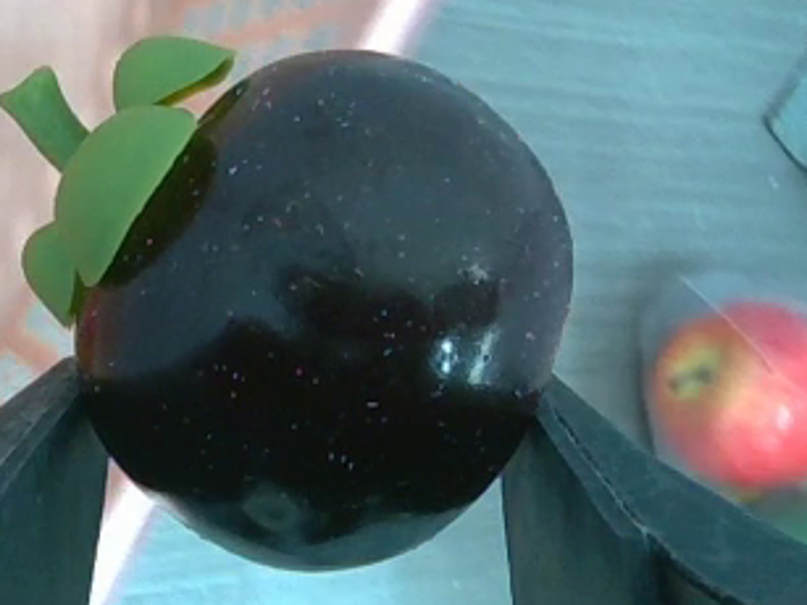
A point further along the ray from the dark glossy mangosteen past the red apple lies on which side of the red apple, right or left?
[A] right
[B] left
[A]
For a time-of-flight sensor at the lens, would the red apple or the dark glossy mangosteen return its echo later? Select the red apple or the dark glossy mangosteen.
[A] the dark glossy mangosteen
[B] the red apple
[B]
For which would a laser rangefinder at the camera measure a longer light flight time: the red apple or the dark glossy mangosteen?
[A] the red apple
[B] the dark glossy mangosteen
[A]
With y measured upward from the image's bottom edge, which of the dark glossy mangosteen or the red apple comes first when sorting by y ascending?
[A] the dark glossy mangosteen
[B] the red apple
[B]
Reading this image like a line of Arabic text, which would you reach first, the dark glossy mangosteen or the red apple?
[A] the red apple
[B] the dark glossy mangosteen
[A]
